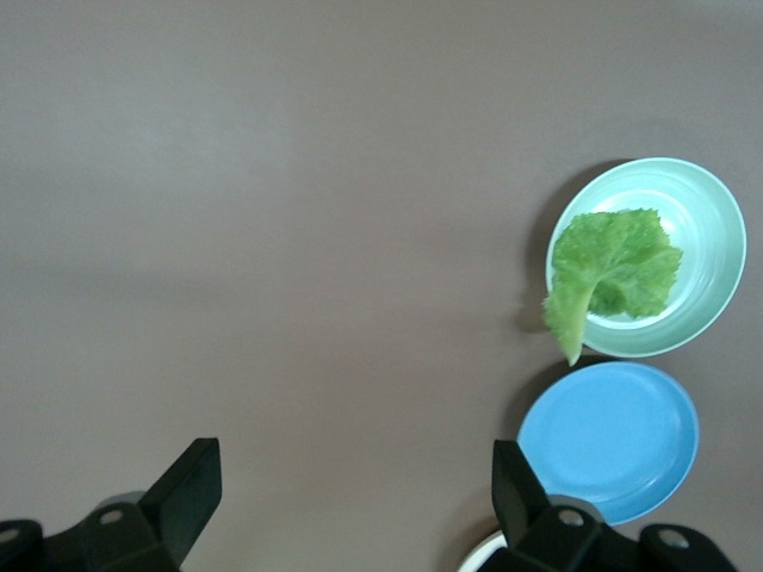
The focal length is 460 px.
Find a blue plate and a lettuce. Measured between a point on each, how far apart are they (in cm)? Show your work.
Blue plate: at (608, 440), depth ≈ 51.7 cm
Lettuce: at (615, 261), depth ≈ 45.9 cm
Offset across the image ≈ 19.9 cm
Depth offset = 51.7 - 45.9 = 5.8 cm
Total distance = √(offset across the image² + depth offset²) = √(19.9² + 5.8²) = 20.7 cm
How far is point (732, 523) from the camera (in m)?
0.55
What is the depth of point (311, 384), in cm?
50.1
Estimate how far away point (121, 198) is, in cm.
45.4
